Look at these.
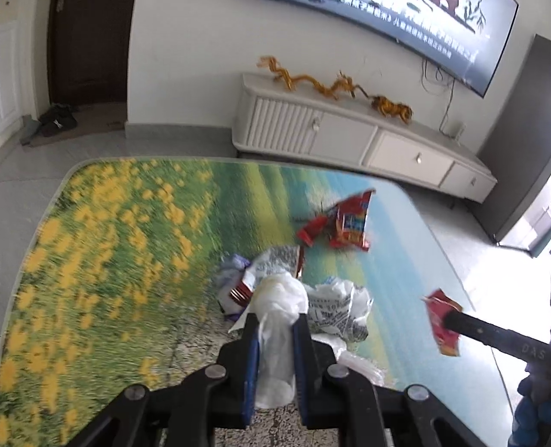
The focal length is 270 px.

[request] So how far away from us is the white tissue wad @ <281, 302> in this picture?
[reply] ~0.114 metres
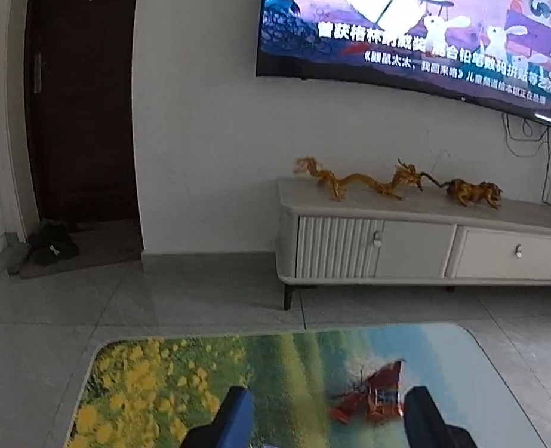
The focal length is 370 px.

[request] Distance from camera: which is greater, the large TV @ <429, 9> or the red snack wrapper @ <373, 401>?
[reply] the large TV
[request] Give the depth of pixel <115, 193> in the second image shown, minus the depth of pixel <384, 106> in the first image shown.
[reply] 0.883 metres
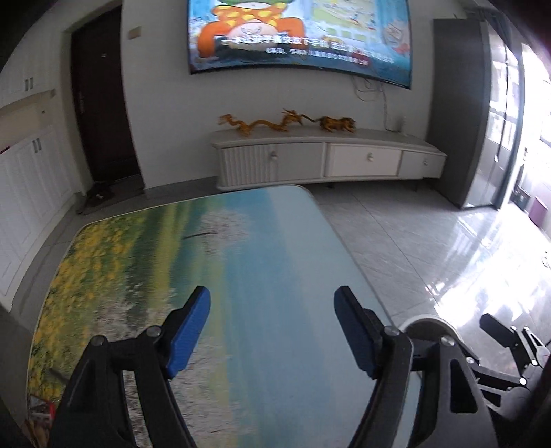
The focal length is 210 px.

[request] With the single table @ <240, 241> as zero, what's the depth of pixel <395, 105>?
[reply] ~0.905 metres
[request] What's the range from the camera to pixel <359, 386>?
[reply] ~0.161 metres
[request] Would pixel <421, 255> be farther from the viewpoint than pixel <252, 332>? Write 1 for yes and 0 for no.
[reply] 1
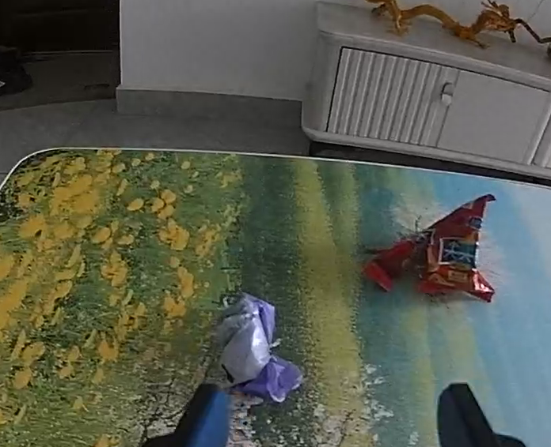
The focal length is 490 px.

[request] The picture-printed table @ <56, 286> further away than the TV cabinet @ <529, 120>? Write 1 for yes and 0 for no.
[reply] 0
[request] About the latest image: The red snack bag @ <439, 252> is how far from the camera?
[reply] ~0.320 metres
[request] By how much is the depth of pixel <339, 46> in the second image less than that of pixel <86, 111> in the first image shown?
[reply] 0.272 metres
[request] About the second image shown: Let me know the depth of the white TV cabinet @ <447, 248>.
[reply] ~1.256 metres
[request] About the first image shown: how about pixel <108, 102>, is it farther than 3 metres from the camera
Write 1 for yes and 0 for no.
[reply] 0
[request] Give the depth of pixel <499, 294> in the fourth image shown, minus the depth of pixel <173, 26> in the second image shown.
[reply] -0.874 metres
